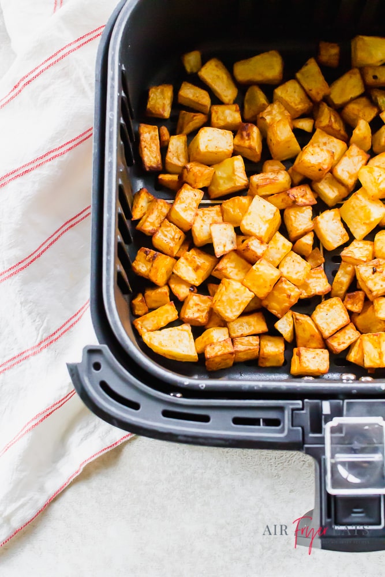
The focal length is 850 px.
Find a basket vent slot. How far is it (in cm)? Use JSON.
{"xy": [186, 416], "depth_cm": 46.1}
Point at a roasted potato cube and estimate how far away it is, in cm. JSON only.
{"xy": [173, 343], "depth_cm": 51.6}
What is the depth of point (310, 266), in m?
0.553
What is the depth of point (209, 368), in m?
0.534
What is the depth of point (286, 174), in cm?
54.8
